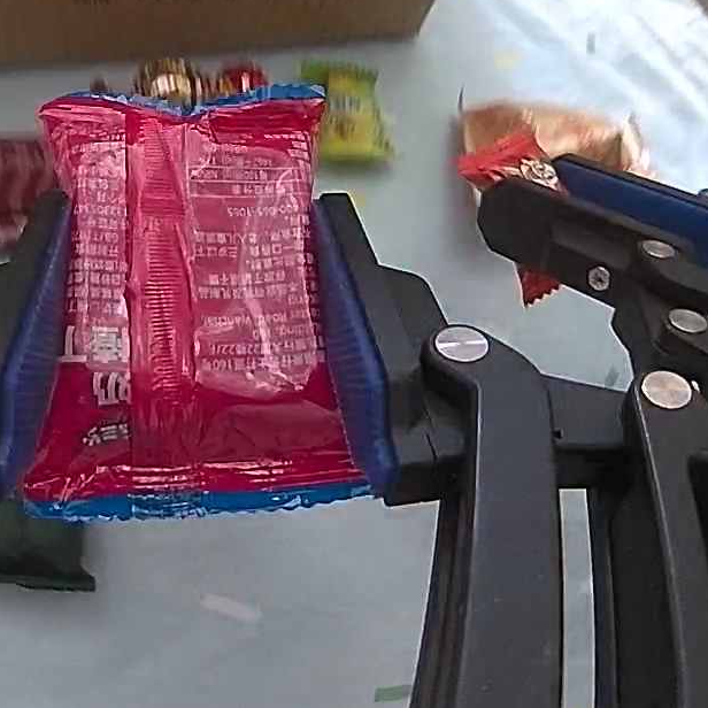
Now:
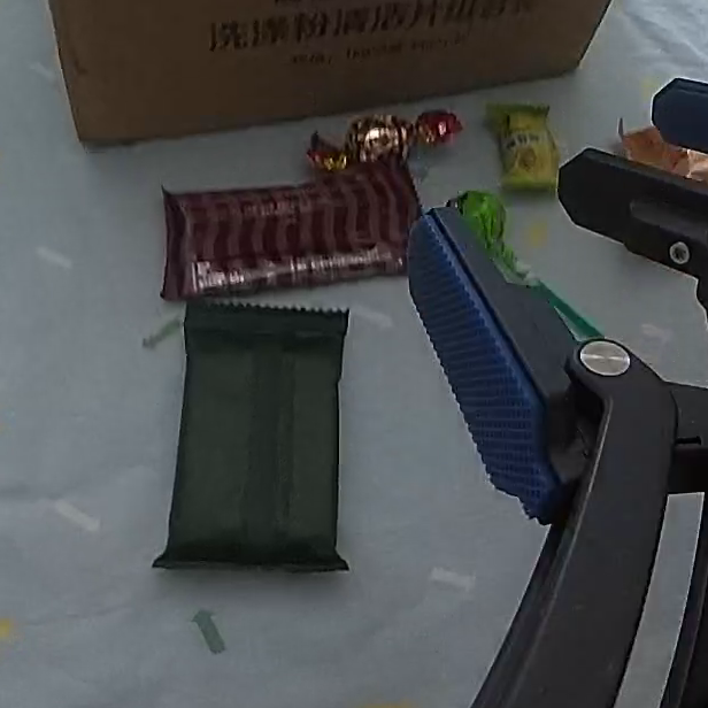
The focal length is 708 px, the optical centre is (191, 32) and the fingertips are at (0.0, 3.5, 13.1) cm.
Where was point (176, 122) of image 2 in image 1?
out of view
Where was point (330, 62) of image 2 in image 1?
[116, 2]
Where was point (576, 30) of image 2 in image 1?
out of view
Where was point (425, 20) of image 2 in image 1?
out of view
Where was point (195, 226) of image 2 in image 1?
out of view
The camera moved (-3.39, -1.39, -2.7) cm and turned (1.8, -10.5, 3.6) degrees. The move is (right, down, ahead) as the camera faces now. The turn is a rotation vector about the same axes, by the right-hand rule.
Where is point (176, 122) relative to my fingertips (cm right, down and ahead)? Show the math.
Match in image 1: out of view, so can't triangulate
Depth ≈ 26.8 cm
Right of the camera = (x - centre x) * depth / focal length = (176 - 191) * 26.8 / 708 = -0.6 cm
Down from the camera = (y - centre y) * depth / focal length = (122 - 32) * 26.8 / 708 = 3.4 cm
From the fingertips = (right, down, depth) - fingertips = (-0.6, 3.4, 26.8) - (0.0, 3.5, 13.1) = (-0.6, -0.1, 13.7) cm
Between the fingers? no
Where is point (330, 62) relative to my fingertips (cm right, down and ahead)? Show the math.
Match in image 1: (116, 2)
Lens distortion: small
Without the rotation = (116, 2) rotated by (-1.8, 10.5, -3.6) degrees = (245, 25)
Disparity in x = 245 - 330 = -85 px
Pixels from centre = 245 - 191 = 54 px
Depth = (focal length * move right - pixels from centre * move ahead) / disparity = (708 * (-3.39) - 54 * (-2.7)) / (-85) = (-2400.12 - (-145.8)) / (-85) = -2254.32 / (-85) = 26.5 cm
Right of the camera = (x - centre x) * depth / focal length = (330 - 191) * 26.5 / 708 = 5.2 cm
Down from the camera = (y - centre y) * depth / focal length = (62 - 32) * 26.5 / 708 = 1.1 cm
From the fingertips = (right, down, depth) - fingertips = (5.2, 1.1, 26.5) - (0.0, 3.5, 13.1) = (5.2, -2.4, 13.4) cm
Between the fingers? no
